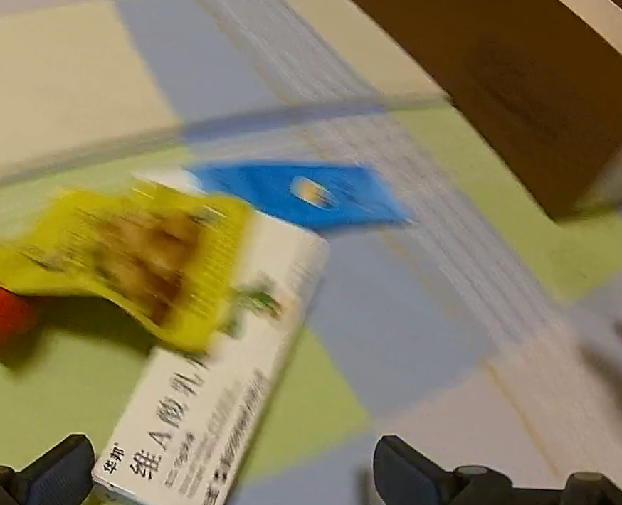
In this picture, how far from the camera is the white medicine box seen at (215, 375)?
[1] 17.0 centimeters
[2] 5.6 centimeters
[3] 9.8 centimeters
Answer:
1
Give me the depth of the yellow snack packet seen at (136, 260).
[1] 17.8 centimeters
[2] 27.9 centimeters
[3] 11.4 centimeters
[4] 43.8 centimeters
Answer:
1
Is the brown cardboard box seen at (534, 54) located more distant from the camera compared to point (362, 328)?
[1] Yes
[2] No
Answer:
1
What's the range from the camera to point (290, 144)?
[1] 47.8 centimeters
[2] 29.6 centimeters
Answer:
2
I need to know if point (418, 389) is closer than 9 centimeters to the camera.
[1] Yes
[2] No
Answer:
2
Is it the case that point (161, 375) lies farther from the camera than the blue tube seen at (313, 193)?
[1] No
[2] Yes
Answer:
1
